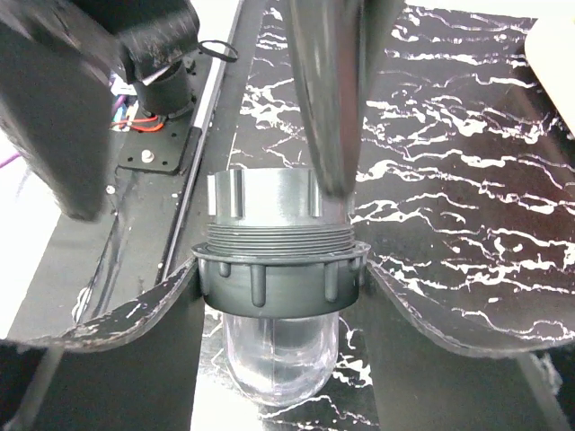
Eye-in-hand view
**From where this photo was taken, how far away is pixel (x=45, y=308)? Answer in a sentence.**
Seen from the camera, pixel (x=45, y=308) lies at a depth of 32.6 cm.

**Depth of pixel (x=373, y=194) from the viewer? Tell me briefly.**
Pixel (x=373, y=194) lies at roughly 39.4 cm from the camera.

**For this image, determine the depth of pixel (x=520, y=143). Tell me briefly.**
Pixel (x=520, y=143) lies at roughly 43.2 cm from the camera.

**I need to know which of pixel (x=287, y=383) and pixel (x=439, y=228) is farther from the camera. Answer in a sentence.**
In terms of distance to the camera, between pixel (x=287, y=383) and pixel (x=439, y=228) the larger belongs to pixel (x=439, y=228).

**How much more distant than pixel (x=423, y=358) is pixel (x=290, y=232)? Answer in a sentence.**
Pixel (x=290, y=232) is more remote from the camera than pixel (x=423, y=358) by 3.3 cm.

